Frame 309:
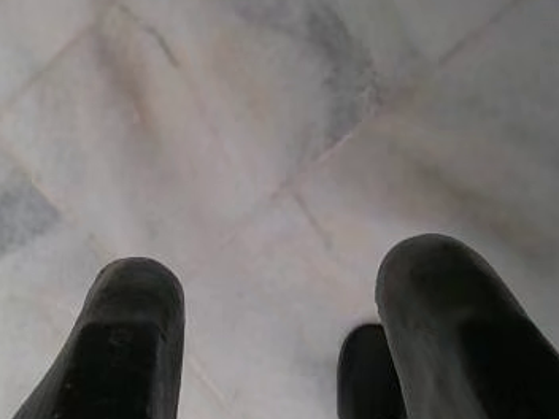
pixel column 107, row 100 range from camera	69.6 centimetres
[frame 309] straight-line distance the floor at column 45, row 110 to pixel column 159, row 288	66.8 centimetres
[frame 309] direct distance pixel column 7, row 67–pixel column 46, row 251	20.5 centimetres
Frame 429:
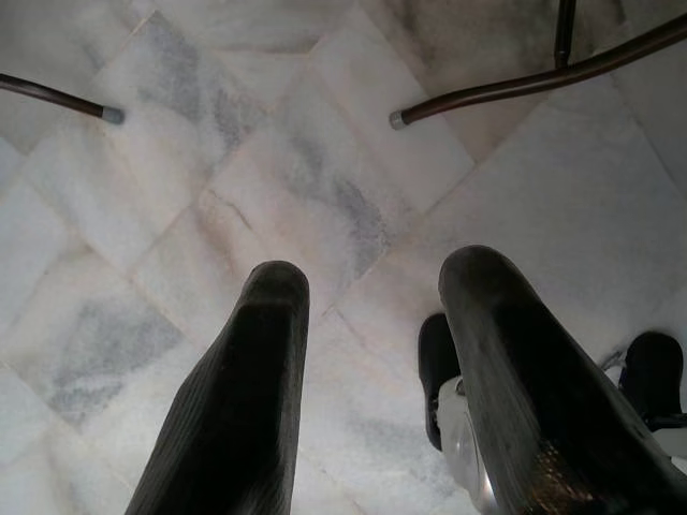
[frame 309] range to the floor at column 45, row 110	70.0 centimetres
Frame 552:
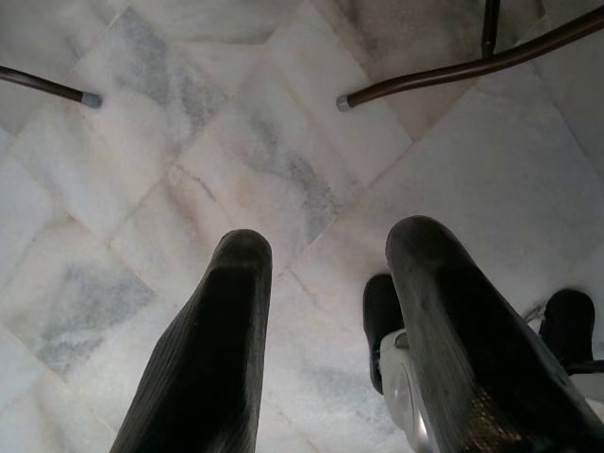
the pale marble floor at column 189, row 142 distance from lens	69.1 centimetres
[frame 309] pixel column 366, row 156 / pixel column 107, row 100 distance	27.6 centimetres
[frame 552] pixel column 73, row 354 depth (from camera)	71.5 centimetres
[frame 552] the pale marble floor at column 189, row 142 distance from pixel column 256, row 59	18.5 centimetres
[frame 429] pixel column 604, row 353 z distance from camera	63.5 centimetres
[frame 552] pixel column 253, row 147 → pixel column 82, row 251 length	36.3 centimetres
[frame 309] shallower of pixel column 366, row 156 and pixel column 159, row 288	pixel column 159, row 288
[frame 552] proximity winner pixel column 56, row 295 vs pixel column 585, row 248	pixel column 585, row 248
